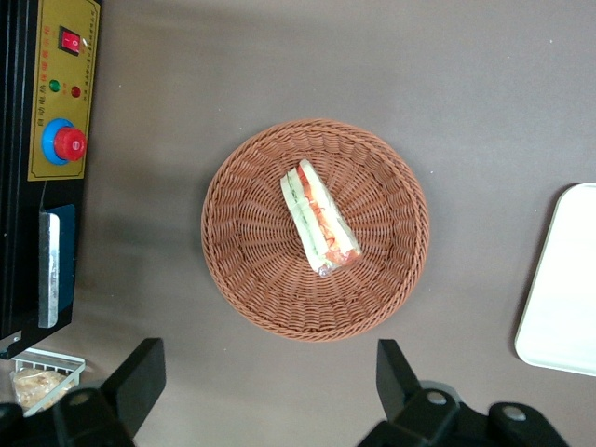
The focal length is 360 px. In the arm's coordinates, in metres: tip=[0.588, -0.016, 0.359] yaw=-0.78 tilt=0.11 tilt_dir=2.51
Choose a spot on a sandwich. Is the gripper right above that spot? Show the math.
Sandwich: pixel (319, 223)
Spot straight below the gripper: (313, 233)
Gap right in the picture ≈ 0.007 m
Gap up in the picture ≈ 0.011 m
Picture right, in the arm's axes = (cos(yaw), sin(yaw)) = (cos(-0.78), sin(-0.78)) = (0.711, -0.703)
Picture up, in the arm's axes = (-sin(yaw), cos(yaw)) = (0.703, 0.711)
Move = gap right × picture right + gap up × picture up = 0.007 × (0.711, -0.703) + 0.011 × (0.703, 0.711) = (0.013, 0.003) m
Goal = tip + move = (0.588, -0.016) + (0.013, 0.003) = (0.601, -0.013) m
Length of the move = √(0.013² + 0.003²) = 0.013 m
Lined up (within 0.02 m)? 0.013 < 0.02, so yes
